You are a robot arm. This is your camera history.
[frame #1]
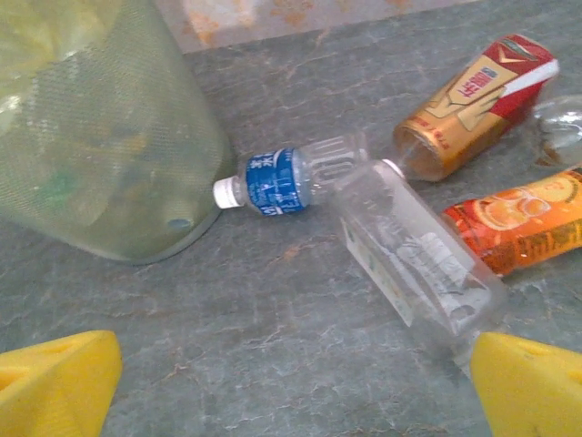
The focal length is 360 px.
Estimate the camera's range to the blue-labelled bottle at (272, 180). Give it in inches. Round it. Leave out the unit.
13
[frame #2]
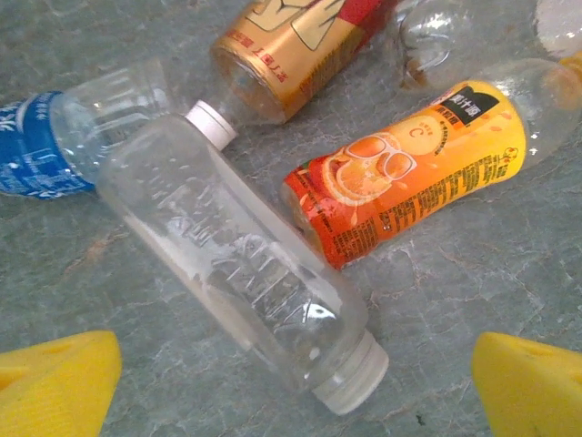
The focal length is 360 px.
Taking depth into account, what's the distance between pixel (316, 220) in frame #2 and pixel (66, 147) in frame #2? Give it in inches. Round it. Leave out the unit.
6
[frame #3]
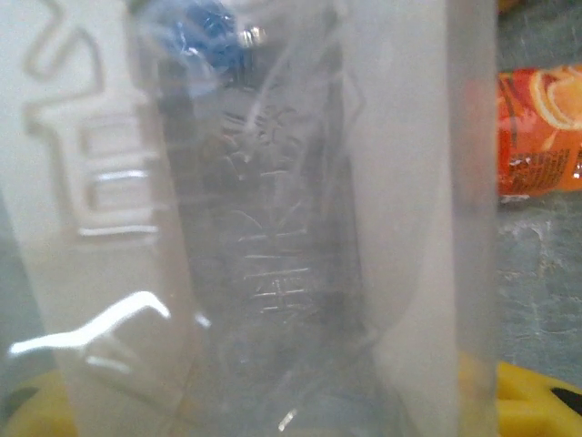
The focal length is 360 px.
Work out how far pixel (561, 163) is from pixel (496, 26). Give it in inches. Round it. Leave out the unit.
5
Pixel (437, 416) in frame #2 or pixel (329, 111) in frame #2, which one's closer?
pixel (437, 416) in frame #2
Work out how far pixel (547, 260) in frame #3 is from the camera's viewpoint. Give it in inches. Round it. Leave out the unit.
8
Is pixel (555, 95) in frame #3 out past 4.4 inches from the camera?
yes
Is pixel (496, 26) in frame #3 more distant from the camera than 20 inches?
no
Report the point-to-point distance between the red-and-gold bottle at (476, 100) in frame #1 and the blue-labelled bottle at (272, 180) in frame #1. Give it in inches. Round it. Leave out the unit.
7
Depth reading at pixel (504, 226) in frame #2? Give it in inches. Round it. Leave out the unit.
9
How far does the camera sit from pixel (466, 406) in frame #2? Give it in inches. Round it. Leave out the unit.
8
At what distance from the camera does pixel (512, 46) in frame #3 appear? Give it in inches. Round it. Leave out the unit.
9
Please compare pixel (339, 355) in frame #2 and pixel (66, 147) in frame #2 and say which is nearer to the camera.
pixel (339, 355) in frame #2
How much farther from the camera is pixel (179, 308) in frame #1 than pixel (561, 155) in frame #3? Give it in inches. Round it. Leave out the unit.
8
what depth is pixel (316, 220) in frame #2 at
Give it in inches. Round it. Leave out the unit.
7
